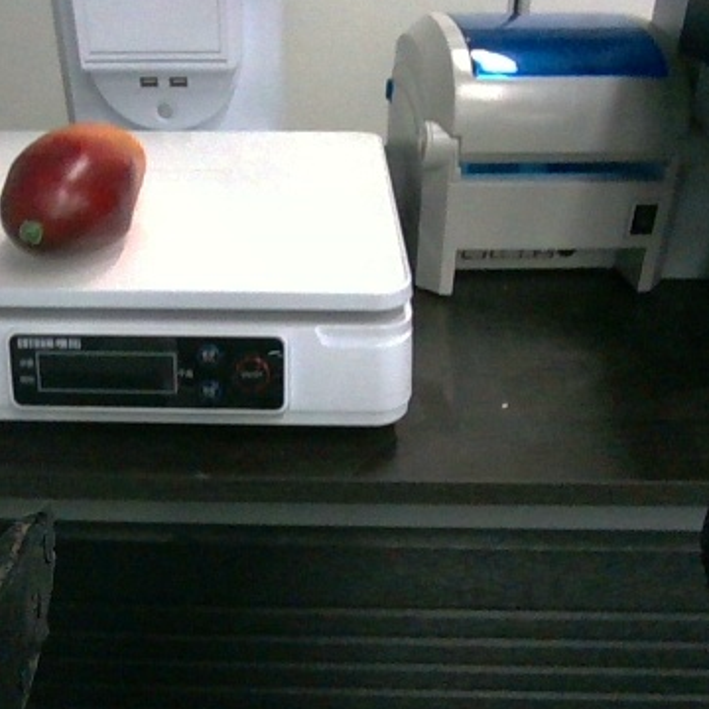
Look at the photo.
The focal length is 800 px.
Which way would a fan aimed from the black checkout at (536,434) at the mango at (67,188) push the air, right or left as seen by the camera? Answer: Left
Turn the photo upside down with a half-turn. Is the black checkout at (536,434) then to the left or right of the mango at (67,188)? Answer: Left
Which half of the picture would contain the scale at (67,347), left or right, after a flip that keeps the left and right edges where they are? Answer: Left
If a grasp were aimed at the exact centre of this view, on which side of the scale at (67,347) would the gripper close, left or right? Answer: Right
